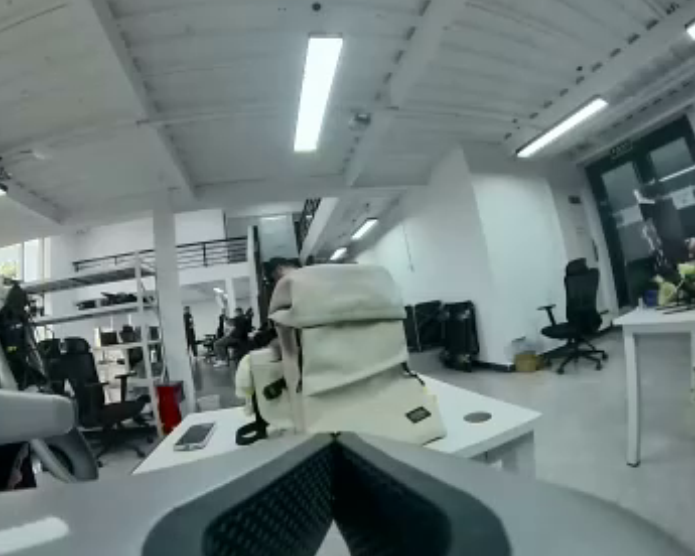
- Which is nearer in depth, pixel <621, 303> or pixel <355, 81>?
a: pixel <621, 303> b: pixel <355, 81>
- b
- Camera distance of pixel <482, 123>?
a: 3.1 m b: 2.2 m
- a
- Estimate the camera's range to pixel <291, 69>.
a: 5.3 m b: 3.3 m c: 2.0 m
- c
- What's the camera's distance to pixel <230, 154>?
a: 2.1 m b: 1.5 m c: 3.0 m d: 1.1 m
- c
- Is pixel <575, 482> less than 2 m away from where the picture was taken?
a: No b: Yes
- b
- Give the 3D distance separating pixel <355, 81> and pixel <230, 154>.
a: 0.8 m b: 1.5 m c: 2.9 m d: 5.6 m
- b
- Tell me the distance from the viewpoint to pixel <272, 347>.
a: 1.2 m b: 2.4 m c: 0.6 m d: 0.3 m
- c
